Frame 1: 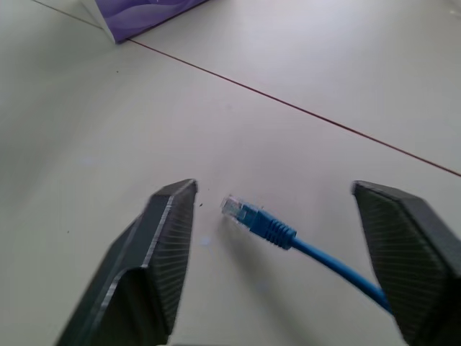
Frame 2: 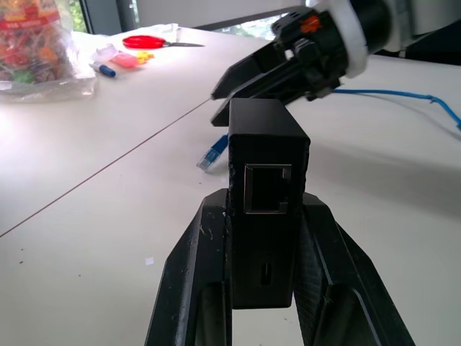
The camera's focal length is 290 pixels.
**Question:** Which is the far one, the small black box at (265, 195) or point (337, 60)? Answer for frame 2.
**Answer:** point (337, 60)

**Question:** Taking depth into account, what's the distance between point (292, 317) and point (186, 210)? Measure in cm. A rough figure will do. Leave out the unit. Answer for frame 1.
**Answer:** 7

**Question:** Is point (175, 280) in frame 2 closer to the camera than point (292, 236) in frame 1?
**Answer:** Yes

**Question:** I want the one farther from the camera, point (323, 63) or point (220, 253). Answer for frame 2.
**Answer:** point (323, 63)

